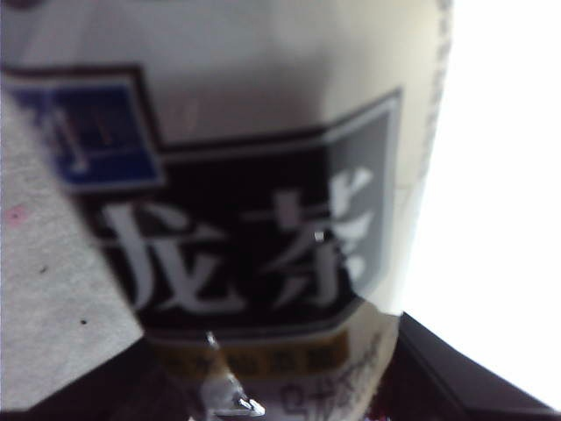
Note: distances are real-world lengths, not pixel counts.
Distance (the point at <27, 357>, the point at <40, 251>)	0.07m
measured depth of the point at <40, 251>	0.21m
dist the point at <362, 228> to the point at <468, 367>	0.04m
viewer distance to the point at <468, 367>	0.08m
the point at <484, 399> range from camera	0.07m
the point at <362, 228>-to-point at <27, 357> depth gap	0.17m
